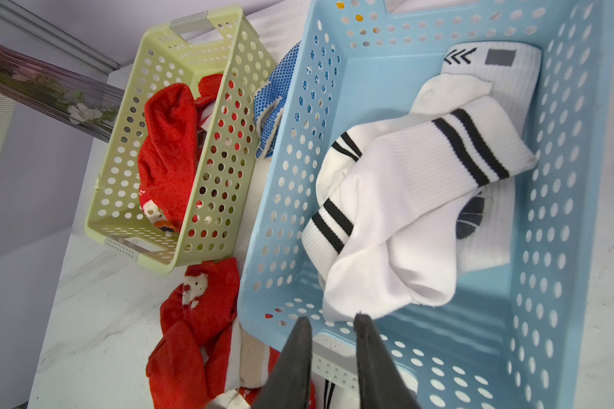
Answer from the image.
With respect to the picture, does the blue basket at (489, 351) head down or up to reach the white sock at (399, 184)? Up.
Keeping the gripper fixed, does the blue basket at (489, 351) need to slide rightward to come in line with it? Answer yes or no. No.
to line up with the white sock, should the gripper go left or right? Right.
